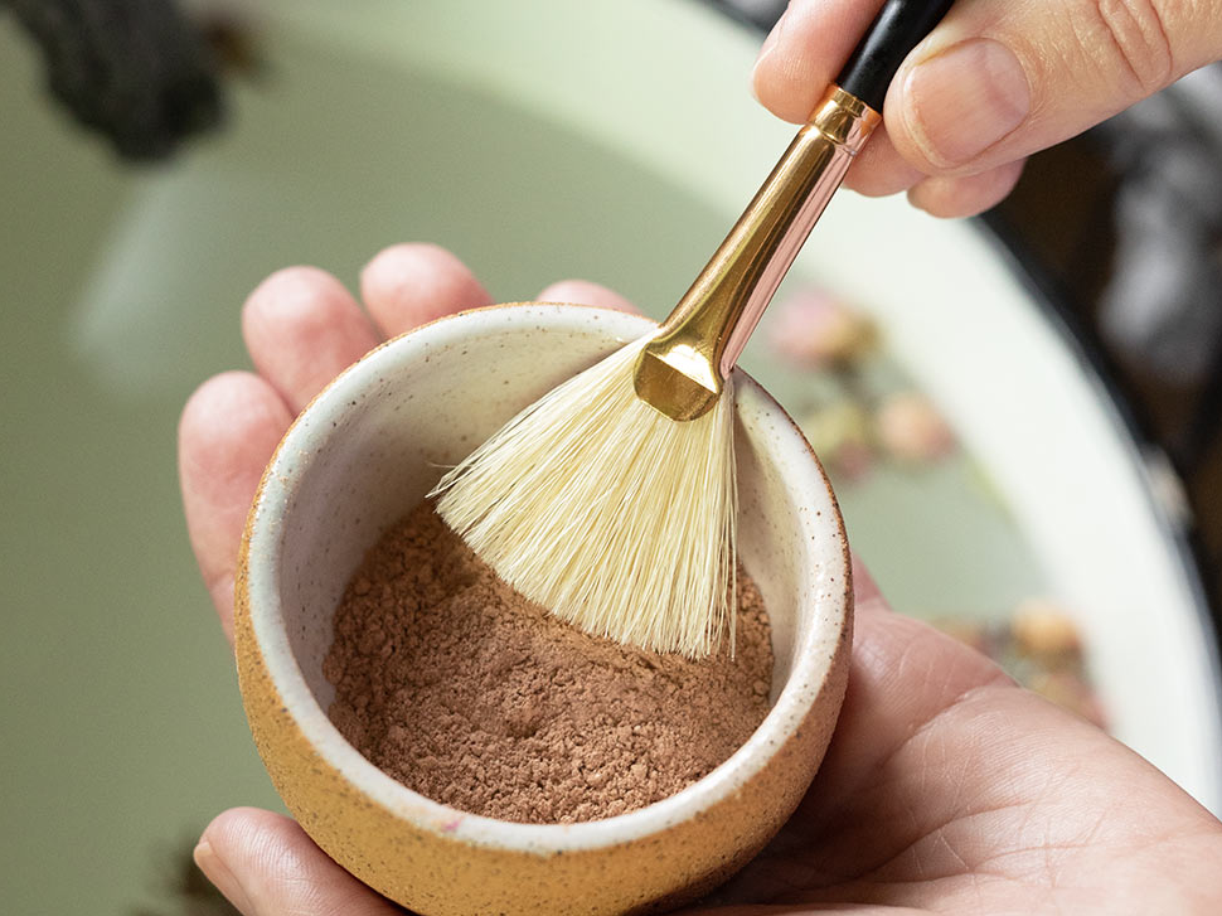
- i need the depth for the bowl rim at [454, 818]
- 27 centimeters
- Depth reading at the point at [310, 490]?
- 29 centimeters
- Please determine how far apart the bowl rim at [454, 818] and the point at [536, 446] are.
- 5 centimeters
